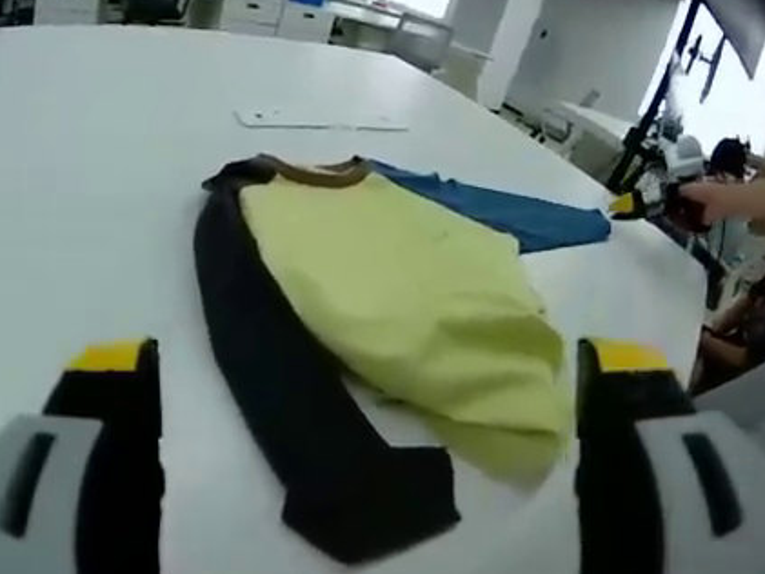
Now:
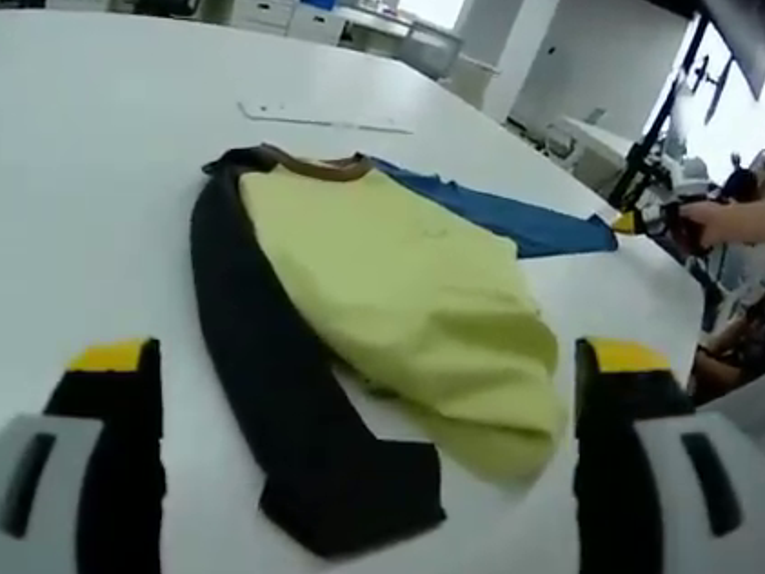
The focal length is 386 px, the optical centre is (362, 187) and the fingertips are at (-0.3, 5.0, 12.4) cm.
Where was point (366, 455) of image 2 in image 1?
[380, 462]
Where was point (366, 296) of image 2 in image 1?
[371, 306]
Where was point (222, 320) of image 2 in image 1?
[229, 333]
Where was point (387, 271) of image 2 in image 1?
[391, 279]
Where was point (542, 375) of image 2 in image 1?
[547, 375]
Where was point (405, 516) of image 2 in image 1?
[421, 519]
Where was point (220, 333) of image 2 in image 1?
[228, 346]
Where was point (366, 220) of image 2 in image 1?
[366, 226]
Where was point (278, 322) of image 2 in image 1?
[286, 335]
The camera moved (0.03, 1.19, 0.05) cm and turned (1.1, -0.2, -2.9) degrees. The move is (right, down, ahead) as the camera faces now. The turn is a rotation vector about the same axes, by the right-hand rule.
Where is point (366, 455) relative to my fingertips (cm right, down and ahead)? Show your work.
In image 1: (380, 462)
Lens distortion: too large to triangulate
Depth ≈ 16.1 cm
Right of the camera ≈ 0.2 cm
Down from the camera ≈ 13.5 cm
From the fingertips = (right, down, depth) - fingertips = (0.2, 13.5, 16.1) - (-0.3, 5.0, 12.4) = (0.5, 8.5, 3.7) cm
Between the fingers? no
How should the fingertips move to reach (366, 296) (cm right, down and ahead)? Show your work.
In image 1: (371, 306)
Lens distortion: small
With the camera's turn undone = (371, 306) rotated by (-1.1, 0.2, 2.9) degrees = (366, 315)
Shift in y = 315 - 296 = 19 px
Pixels from centre = 315 - 187 = 128 px
Depth = (focal length × move down - pixels from centre × move ahead) / shift = (386 × 1.19 - 128 × 0.05) / 19 = (459.34 - 6.4) / 19 = 452.94 / 19 = 23.8 cm
Right of the camera ≈ 0.2 cm
Down from the camera ≈ 6.9 cm
From the fingertips = (right, down, depth) - fingertips = (0.2, 6.9, 23.8) - (-0.3, 5.0, 12.4) = (0.5, 1.9, 11.4) cm
Between the fingers? no
